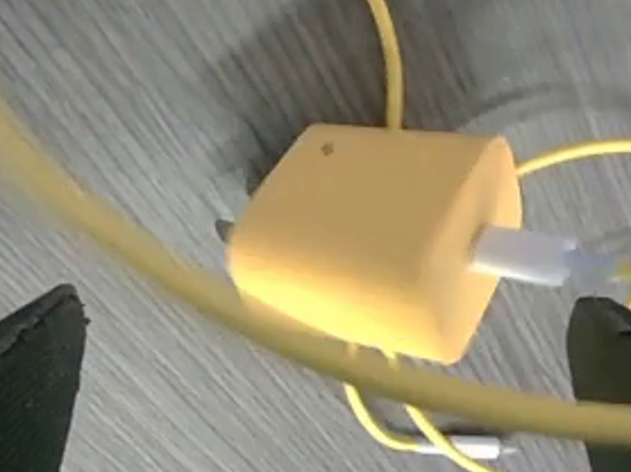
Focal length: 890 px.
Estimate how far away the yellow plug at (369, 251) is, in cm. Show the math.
Physical span ≈ 4.0 cm
Edge pixels: (347, 338), (401, 130)
Span in the image = √((401 − 347)² + (338 − 130)²) = 215 px
Distance = focal length × physical span / span in the image = 890 × 4.0 / 215 = 16.6 cm
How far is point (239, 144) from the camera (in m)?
0.19
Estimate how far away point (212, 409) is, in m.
0.24
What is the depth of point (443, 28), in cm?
18.4
